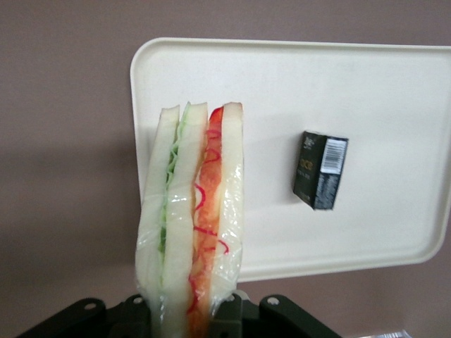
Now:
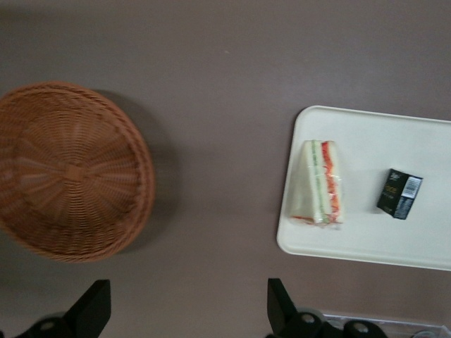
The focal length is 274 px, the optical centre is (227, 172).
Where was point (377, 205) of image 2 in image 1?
[293, 191]
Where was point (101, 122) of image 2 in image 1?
out of view
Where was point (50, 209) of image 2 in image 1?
out of view
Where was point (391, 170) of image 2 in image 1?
[304, 134]
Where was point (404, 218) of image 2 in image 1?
[331, 207]
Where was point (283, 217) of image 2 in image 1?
hidden
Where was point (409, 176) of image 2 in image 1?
[328, 138]
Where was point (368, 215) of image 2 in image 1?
[283, 207]
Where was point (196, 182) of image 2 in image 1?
out of view
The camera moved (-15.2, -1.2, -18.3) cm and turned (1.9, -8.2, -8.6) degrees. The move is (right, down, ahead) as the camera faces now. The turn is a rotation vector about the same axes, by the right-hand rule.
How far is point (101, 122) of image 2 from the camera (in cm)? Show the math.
In image 1: out of view, so can't triangulate
Estimated depth ≈ 44.8 cm
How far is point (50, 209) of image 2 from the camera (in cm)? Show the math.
In image 1: out of view, so can't triangulate
Estimated depth ≈ 48.6 cm
